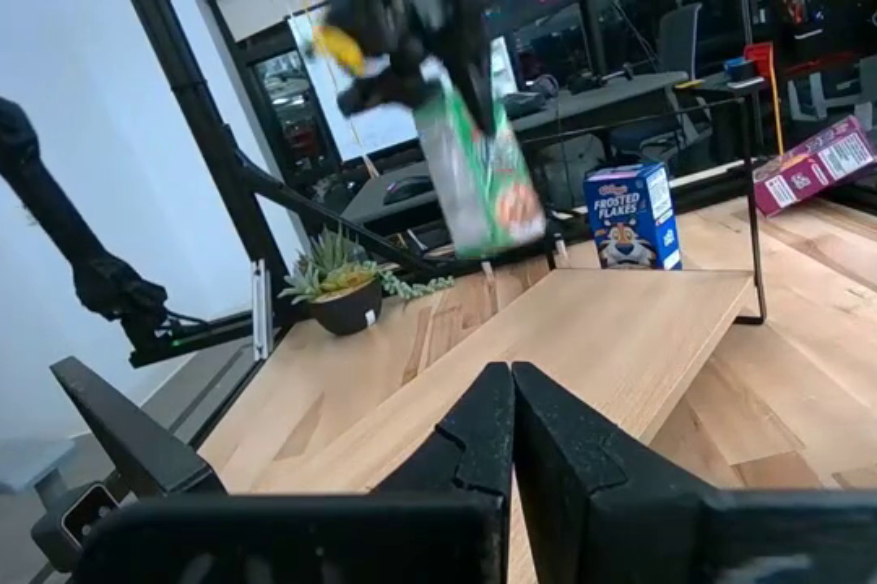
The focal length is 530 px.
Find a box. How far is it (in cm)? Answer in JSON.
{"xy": [626, 192], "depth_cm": 52.1}
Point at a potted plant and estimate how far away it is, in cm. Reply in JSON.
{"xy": [336, 283], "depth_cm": 67.5}
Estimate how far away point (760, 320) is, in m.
0.44
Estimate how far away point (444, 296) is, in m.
0.72
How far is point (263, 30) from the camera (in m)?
3.49
